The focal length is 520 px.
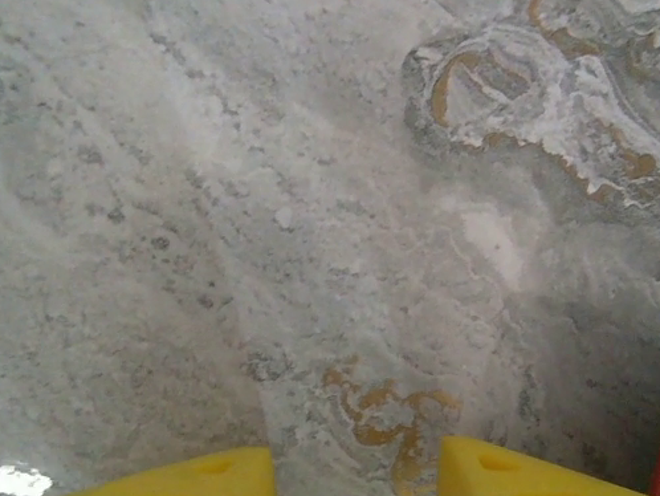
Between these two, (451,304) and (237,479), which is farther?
(451,304)

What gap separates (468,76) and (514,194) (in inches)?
0.94

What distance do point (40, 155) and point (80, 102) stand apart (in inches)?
0.41

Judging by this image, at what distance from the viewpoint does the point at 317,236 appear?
3.64 inches

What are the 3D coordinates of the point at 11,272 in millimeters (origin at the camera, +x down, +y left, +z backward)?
(4, 51, -83)

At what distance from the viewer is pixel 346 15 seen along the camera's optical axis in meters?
0.09

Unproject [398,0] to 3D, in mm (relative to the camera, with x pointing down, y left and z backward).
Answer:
(-44, -12, -94)

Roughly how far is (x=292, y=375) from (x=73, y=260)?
4.1 cm

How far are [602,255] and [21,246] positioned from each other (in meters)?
0.11

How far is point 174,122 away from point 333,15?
0.109 feet

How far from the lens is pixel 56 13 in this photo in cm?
8.4

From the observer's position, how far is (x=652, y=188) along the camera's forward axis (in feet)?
0.34

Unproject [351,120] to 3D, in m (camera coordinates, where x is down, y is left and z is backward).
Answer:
(-0.023, -0.004, -0.093)

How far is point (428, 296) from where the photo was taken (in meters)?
0.10

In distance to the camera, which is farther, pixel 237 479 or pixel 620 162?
pixel 620 162

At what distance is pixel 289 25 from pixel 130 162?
35 mm

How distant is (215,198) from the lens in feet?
0.29

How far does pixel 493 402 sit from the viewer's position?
0.328ft

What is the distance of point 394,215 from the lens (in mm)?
95

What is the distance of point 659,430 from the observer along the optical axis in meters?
0.11

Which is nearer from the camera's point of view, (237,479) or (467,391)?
(237,479)
